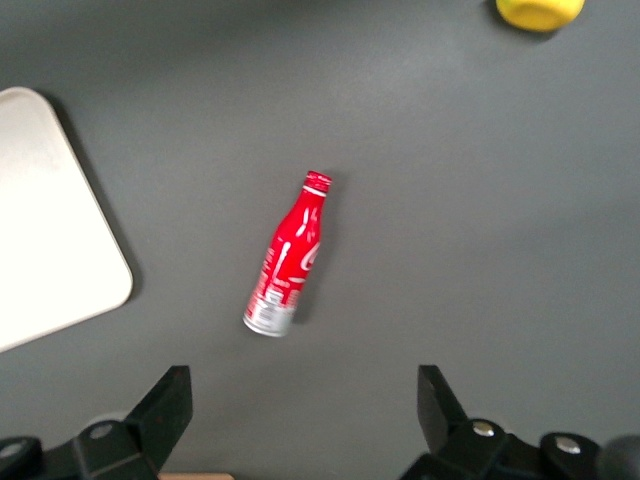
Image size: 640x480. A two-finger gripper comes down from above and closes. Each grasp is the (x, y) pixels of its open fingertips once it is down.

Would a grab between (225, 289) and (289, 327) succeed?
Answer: No

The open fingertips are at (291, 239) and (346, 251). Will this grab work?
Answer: No

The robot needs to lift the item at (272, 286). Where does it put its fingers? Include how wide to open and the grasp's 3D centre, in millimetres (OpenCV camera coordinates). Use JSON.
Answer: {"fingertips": [[262, 240], [322, 262]], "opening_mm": 72, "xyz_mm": [-36, 12, 438]}

